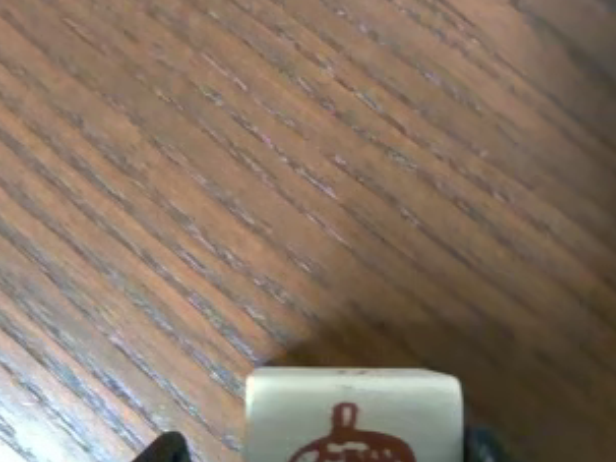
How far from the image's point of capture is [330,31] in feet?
0.426

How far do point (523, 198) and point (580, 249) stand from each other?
0.014 m

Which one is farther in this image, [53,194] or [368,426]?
[53,194]

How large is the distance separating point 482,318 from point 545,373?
0.050ft

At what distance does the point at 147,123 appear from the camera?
0.127 m

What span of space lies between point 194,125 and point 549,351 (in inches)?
3.11

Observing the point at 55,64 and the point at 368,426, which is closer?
the point at 368,426

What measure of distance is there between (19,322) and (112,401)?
2.3 centimetres

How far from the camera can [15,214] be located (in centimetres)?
12.4

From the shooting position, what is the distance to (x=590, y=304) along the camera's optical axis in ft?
0.401

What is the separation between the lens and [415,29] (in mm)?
130

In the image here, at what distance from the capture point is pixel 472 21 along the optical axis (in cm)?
13.1

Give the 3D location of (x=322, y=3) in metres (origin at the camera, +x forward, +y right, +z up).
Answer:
(0.131, 0.003, 0.045)

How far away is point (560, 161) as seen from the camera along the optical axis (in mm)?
126

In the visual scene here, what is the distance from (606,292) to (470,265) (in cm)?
2.6

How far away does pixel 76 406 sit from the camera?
0.118 meters

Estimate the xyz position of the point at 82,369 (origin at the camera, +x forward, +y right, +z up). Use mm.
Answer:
(119, -41, -25)

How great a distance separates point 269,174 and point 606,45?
0.234ft

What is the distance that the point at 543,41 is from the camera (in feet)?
0.427

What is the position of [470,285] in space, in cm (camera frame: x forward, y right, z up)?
(12.3, 3.0, -1.0)

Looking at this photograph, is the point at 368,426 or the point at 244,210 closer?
the point at 368,426
